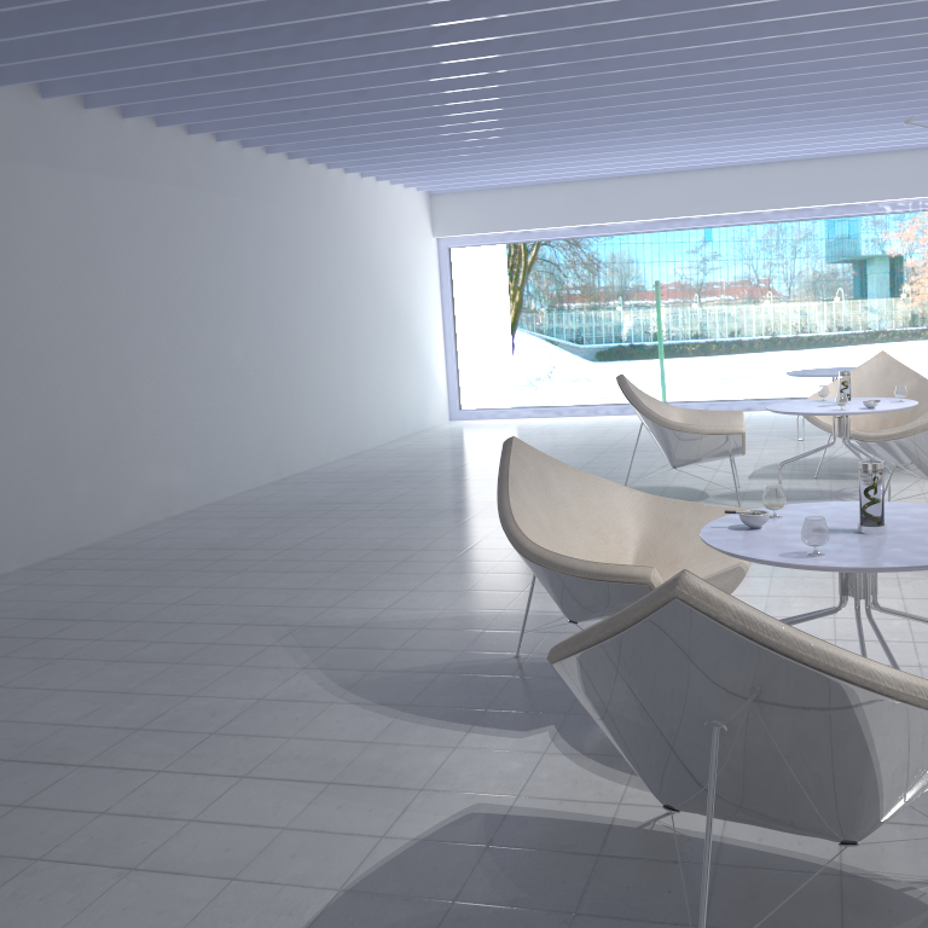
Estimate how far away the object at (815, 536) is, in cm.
261.1
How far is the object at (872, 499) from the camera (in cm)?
281.5
